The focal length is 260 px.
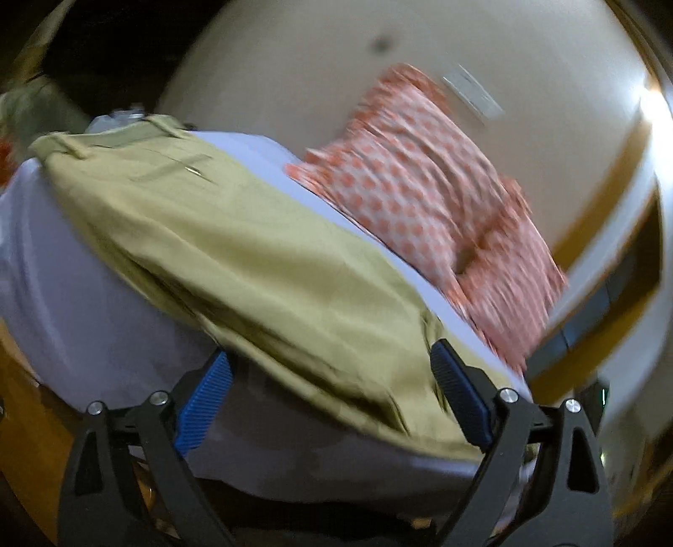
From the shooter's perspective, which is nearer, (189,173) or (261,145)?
(189,173)

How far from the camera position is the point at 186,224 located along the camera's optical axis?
0.392 ft

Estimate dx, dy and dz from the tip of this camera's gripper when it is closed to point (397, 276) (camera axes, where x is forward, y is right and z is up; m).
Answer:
(0.202, 0.082, 0.034)

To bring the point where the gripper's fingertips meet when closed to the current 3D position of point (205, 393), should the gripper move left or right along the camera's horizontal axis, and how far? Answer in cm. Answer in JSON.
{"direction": "left", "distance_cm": 4.9}

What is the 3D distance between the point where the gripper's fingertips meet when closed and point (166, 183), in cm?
14.1

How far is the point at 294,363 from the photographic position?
115 mm

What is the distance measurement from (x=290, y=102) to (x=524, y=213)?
29.27 inches

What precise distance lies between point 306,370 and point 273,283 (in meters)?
0.060

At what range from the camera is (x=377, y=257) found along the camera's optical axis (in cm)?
32.5

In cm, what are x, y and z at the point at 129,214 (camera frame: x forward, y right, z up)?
(9.1, -9.7, 2.9)

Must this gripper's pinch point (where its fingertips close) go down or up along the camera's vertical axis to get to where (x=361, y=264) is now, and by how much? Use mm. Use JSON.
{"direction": "up", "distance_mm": 47}

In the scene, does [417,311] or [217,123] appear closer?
[417,311]

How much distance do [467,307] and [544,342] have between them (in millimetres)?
711

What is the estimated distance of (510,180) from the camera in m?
0.603

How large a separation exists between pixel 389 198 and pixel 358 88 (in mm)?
343

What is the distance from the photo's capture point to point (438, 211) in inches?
21.22

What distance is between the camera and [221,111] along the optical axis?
0.568 meters

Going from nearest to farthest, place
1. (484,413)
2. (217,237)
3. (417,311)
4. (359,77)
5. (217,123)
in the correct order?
(484,413) < (217,237) < (417,311) < (359,77) < (217,123)

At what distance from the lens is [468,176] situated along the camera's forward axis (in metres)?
0.541

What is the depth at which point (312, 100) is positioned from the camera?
558 mm

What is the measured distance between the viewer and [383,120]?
49.3cm

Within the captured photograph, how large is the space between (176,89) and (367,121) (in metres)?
0.597

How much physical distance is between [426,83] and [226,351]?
73.3 centimetres

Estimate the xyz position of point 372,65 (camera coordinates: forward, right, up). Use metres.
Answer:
(0.504, 0.096, 0.548)

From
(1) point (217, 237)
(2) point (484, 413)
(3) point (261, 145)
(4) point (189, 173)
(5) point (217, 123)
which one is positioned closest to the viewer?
(2) point (484, 413)

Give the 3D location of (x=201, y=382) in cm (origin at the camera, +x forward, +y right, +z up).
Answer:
(8.2, -5.0, -4.0)

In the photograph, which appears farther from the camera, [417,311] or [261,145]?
[261,145]
